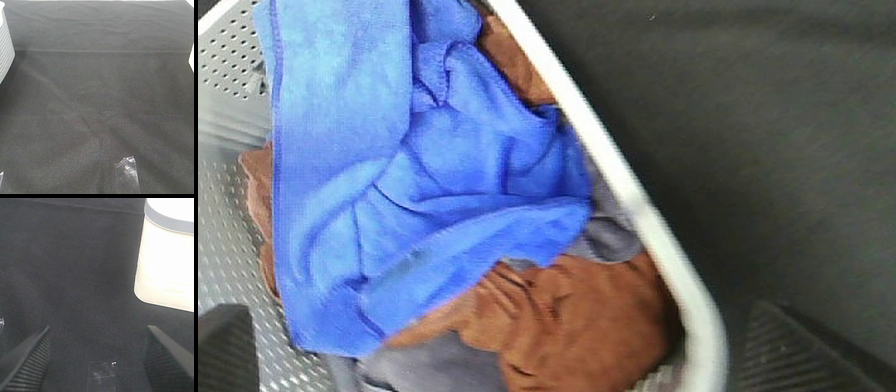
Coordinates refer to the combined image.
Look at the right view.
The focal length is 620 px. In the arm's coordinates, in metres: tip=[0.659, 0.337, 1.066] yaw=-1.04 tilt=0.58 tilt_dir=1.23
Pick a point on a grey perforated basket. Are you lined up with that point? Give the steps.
Grey perforated basket: at (656, 245)
Where the gripper would land: (676, 265)
Gap right in the image ≈ 0.009 m, after correcting for the viewing angle (in raw pixels, the point is left of the landing spot)
Gap up in the image ≈ 0.018 m
Image right, in the arm's axes = (cos(yaw), sin(yaw)) = (cos(-1.04), sin(-1.04)) = (0.506, -0.862)
Image up, in the arm's axes = (-sin(yaw), cos(yaw)) = (0.862, 0.506)
Move = gap right × image right + gap up × image up = 0.009 × (0.506, -0.862) + 0.018 × (0.862, 0.506) = (0.020, 0.001) m
Goal = tip + move = (0.659, 0.337) + (0.020, 0.001) = (0.679, 0.338) m
Length of the move = √(0.020² + 0.001²) = 0.02002 m
Lined up (within 0.02 m)? 0.02002 ≥ 0.02, so no
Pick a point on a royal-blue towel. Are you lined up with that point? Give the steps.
Royal-blue towel: at (397, 149)
Where the gripper would land: (676, 265)
Gap right in the image ≈ -0.174 m
Gap up in the image ≈ 0.075 m
Image right, in the arm's axes = (cos(yaw), sin(yaw)) = (cos(-1.04), sin(-1.04)) = (0.506, -0.862)
Image up, in the arm's axes = (-sin(yaw), cos(yaw)) = (0.862, 0.506)
Move = gap right × image right + gap up × image up = -0.174 × (0.506, -0.862) + 0.075 × (0.862, 0.506) = (-0.023, 0.188) m
Goal = tip + move = (0.659, 0.337) + (-0.023, 0.188) = (0.636, 0.525) m
Length of the move = √((-0.023)² + 0.188²) = 0.189 m
Lined up (within 0.02 m)? 0.189 ≥ 0.02, so no
